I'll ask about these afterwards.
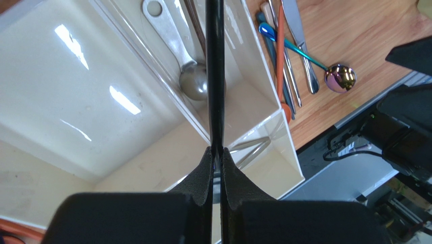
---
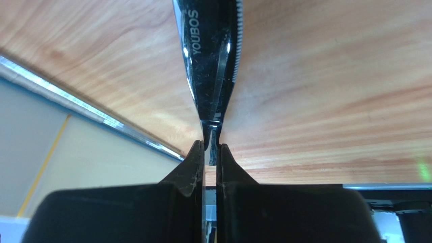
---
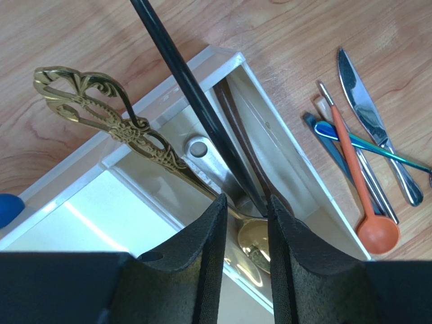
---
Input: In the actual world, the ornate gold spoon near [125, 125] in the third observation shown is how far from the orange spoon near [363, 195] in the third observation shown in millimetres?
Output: 209 mm
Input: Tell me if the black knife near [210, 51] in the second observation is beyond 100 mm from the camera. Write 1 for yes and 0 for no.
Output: 0
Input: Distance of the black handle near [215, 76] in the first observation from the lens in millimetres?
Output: 103 mm
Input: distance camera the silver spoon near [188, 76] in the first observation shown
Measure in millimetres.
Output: 216 mm
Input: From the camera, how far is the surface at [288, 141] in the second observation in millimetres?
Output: 160 mm
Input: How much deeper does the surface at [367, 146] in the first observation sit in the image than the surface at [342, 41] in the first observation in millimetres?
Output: 186 mm
